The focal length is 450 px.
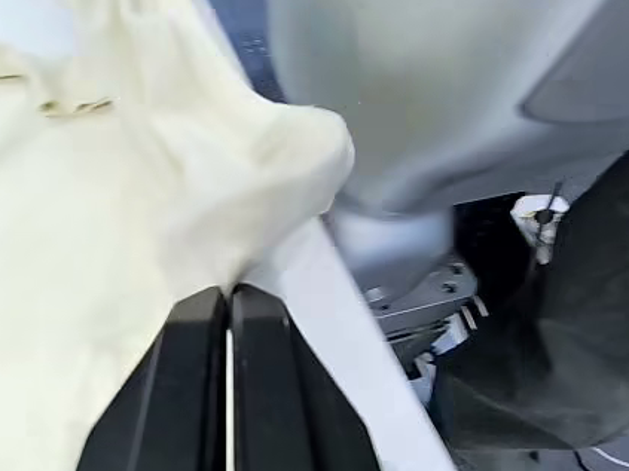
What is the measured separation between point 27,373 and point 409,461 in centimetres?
16.1

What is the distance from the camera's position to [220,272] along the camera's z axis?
9.2 centimetres

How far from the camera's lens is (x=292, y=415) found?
0.193ft

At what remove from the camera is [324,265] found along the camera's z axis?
22.9 centimetres

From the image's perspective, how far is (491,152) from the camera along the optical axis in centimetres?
19.4

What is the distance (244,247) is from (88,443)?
50 mm

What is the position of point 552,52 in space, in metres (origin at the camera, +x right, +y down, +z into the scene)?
(0.071, -0.054, 0.154)

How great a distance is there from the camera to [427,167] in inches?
8.20

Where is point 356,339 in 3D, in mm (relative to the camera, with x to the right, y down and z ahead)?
(19, 47, 202)

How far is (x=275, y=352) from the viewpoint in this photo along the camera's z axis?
0.068 m

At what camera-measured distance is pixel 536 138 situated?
0.629 feet

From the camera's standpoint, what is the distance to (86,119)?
26.4 cm

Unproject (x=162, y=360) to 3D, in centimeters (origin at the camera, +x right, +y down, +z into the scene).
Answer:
(-2.3, 1.9, 6.5)

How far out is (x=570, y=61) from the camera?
0.512 feet

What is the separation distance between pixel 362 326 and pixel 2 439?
157mm

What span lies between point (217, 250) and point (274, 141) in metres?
0.031

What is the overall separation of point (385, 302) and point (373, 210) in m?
0.070
